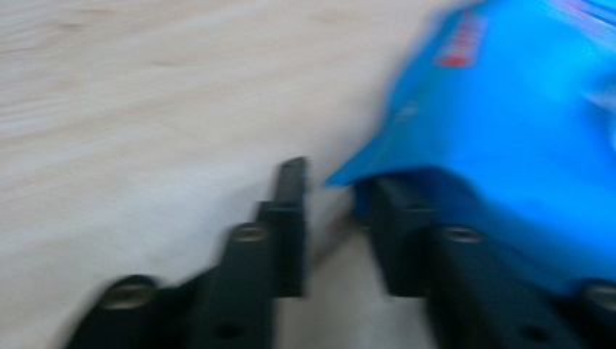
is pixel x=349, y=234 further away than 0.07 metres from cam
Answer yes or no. yes
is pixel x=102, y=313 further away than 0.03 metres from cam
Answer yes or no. yes
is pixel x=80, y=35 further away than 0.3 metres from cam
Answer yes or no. no
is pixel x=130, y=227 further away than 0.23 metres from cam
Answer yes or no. no
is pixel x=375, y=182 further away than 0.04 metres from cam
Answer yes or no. yes
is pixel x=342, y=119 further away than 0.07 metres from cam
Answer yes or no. yes
